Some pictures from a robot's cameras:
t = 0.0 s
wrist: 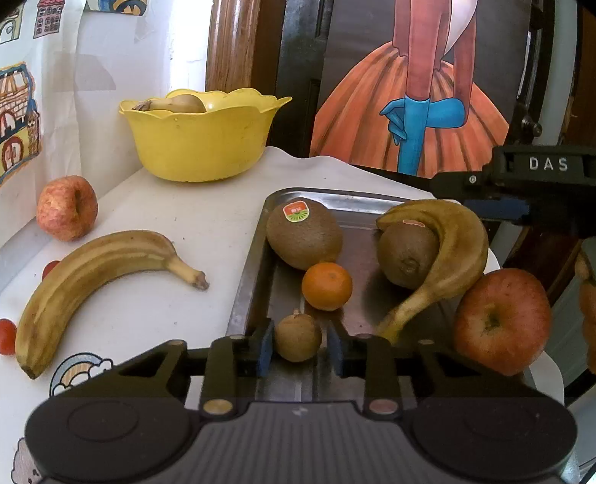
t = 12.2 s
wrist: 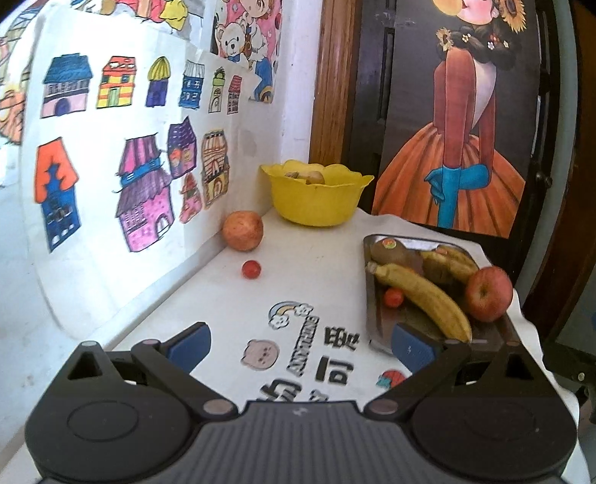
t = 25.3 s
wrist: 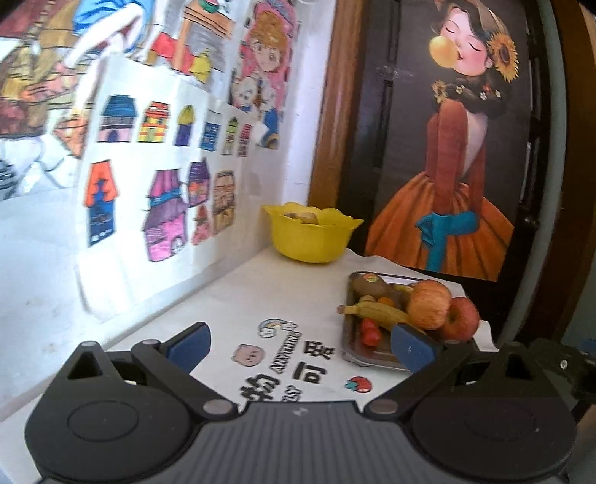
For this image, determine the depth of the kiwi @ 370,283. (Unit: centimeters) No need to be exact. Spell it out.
Forty-six centimetres.
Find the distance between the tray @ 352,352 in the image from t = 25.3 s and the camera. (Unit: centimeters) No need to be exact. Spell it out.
Thirty-one centimetres.
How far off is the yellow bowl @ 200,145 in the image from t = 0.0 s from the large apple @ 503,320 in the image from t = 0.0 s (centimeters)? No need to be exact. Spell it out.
Thirty centimetres.
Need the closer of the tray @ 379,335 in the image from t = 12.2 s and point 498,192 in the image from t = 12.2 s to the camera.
The tray @ 379,335 in the image from t = 12.2 s.
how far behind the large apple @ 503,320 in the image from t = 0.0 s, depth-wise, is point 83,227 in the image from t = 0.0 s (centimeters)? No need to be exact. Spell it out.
Nine centimetres.
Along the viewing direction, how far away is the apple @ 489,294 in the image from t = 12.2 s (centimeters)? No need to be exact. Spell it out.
Twenty-eight centimetres.
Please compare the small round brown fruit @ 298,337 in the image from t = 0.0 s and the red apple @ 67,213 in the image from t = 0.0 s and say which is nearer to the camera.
The small round brown fruit.
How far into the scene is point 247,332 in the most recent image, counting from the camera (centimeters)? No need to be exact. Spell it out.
Thirty-four centimetres.
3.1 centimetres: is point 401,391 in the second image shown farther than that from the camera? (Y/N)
Y.
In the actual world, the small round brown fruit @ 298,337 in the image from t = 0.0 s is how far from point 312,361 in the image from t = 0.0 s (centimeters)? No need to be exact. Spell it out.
Three centimetres.
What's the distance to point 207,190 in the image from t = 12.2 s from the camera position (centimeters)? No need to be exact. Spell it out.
Thirty-six centimetres.
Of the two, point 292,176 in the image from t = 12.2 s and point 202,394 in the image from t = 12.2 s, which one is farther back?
Point 292,176 in the image from t = 12.2 s.
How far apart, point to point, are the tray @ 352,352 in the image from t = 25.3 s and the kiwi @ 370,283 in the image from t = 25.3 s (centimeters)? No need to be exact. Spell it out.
Seventeen centimetres.
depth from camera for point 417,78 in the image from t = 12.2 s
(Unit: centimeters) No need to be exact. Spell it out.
Seventy-one centimetres.
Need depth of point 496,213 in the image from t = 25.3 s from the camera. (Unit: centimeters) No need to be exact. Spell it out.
Eighty-eight centimetres.
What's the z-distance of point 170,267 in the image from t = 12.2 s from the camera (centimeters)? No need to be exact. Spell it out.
Thirty centimetres.
